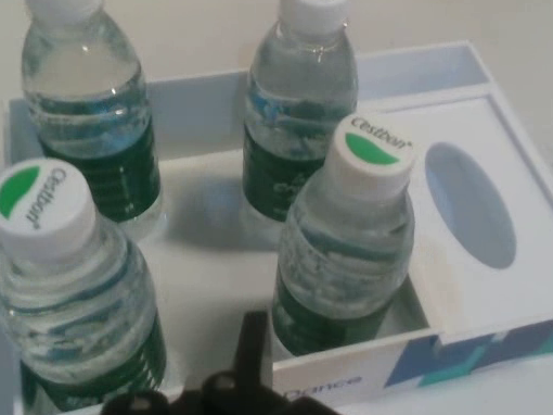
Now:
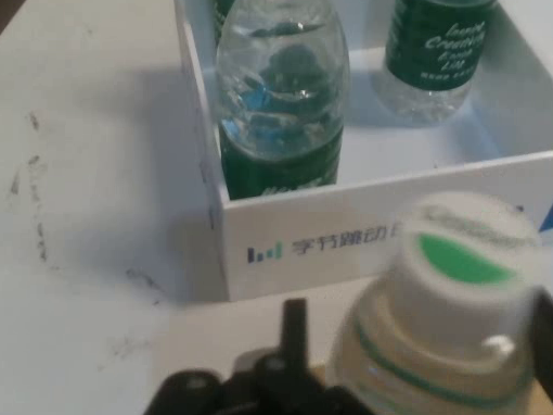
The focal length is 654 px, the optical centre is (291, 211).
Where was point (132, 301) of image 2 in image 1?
out of view
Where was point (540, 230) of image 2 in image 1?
[385, 386]
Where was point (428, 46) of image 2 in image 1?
[277, 189]
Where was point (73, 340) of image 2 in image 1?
out of view
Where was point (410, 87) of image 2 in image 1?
[266, 217]
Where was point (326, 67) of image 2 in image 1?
[112, 305]
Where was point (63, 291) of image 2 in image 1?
out of view
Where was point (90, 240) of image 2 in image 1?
out of view
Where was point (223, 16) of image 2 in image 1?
hidden
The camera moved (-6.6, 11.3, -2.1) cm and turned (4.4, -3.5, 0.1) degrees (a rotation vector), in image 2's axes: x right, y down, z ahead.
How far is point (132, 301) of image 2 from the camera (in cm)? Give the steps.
In image 1: out of view, so can't triangulate
Depth ≈ 35.0 cm
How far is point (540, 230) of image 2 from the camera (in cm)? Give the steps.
In image 1: (385, 386)
Lens distortion: small
Corrected for the turn = (385, 386) rotated by (-4.4, 3.5, -0.1) degrees = (429, 443)
Disparity in y = 443 − 230 = 213 px
Pixels from centre = 443 − 211 = 232 px
Depth = (focal length × move down − pixels from centre × move ahead) / disparity = (654 × 11.3 − 232 × (-2.1)) / 213 = (7390.2 − (-487.2)) / 213 = 7877.4 / 213 = 37.0 cm
